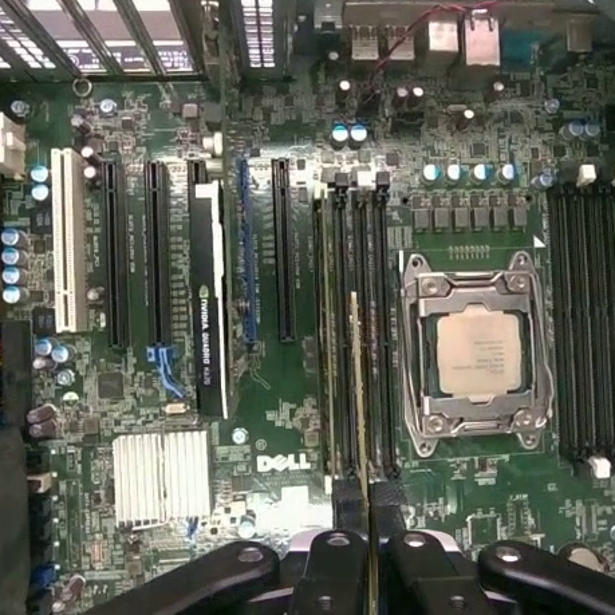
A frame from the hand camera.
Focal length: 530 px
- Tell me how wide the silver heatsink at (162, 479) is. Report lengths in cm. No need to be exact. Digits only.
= 4
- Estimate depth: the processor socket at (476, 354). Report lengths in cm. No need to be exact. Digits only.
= 27
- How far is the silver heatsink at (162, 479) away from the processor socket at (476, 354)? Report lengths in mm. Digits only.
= 164
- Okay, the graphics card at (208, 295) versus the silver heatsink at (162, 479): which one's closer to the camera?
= graphics card
